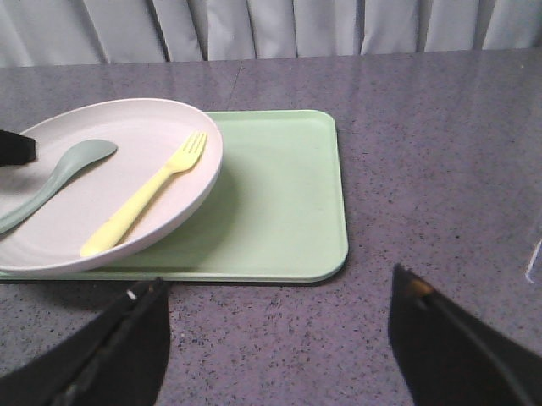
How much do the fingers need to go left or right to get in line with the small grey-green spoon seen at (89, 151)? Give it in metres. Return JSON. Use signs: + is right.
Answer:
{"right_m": -0.202}
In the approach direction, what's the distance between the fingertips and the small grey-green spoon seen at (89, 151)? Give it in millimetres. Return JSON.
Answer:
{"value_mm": 347}
